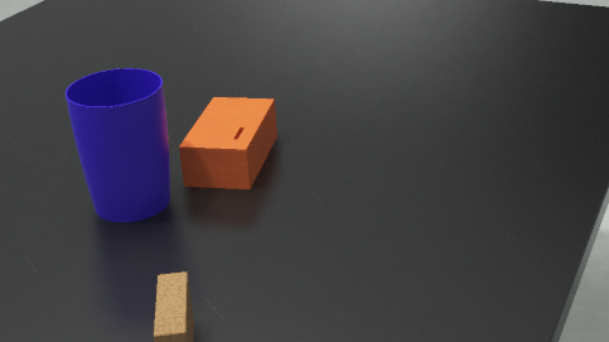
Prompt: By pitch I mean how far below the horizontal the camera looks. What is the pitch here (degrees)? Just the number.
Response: 29

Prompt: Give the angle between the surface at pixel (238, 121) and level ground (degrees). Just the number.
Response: 0

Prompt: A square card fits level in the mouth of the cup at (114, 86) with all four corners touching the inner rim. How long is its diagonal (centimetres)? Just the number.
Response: 9.8

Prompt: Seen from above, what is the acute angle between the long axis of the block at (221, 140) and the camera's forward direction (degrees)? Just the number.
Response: 14

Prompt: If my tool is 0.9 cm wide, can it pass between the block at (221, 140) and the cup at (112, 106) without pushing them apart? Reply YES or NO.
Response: YES.

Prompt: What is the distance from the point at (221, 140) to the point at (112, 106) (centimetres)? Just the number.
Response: 15.6

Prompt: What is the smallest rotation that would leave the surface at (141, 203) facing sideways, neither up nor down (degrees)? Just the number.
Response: 6

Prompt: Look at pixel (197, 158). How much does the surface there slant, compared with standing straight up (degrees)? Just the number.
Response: 0

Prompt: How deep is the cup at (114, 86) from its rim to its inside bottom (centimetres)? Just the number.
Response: 13.8

